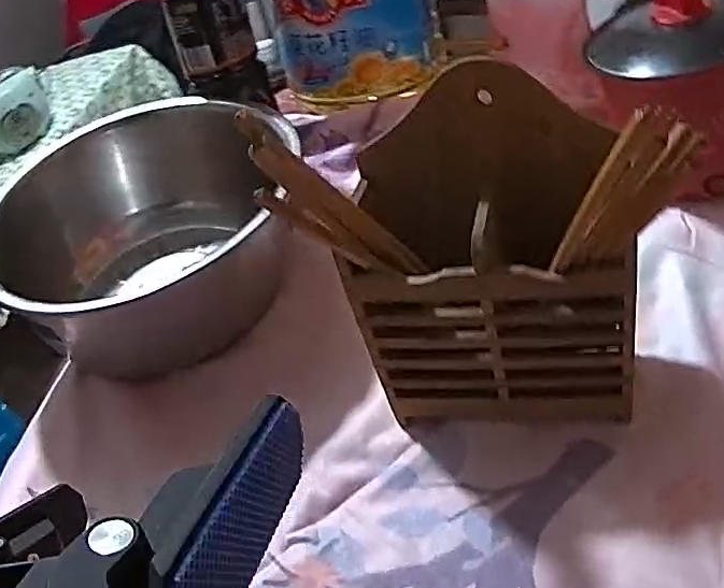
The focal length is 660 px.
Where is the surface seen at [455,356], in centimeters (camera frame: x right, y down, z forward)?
(4.9, 3.3, 35.0)

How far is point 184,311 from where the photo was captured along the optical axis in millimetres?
423

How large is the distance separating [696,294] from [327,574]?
0.300 meters

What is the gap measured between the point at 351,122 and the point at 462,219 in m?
0.337

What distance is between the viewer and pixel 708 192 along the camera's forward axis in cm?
45.6

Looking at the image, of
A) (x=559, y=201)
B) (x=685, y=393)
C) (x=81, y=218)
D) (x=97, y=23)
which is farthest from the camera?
(x=97, y=23)

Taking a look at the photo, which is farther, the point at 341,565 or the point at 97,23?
the point at 97,23

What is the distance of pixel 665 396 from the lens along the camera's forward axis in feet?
1.181

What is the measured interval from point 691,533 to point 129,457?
35.5 centimetres

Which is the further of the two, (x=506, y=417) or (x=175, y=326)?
(x=175, y=326)

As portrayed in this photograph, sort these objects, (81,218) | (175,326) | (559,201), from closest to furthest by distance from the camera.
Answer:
(559,201) → (175,326) → (81,218)

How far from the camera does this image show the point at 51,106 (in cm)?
177.7

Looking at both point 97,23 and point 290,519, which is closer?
point 290,519

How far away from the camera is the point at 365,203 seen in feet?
1.146

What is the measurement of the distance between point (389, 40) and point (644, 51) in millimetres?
260

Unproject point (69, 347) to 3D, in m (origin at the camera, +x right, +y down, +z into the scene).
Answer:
(-0.215, 0.042, 0.449)

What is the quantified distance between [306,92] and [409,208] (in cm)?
35.1

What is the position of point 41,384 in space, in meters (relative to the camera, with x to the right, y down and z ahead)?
(-0.934, 0.271, 1.737)

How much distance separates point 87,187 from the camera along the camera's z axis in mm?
570

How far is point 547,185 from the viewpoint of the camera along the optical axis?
325 millimetres

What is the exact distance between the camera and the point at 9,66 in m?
2.555

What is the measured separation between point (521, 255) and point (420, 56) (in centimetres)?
34.8

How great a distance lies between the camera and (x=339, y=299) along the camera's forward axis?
504 mm
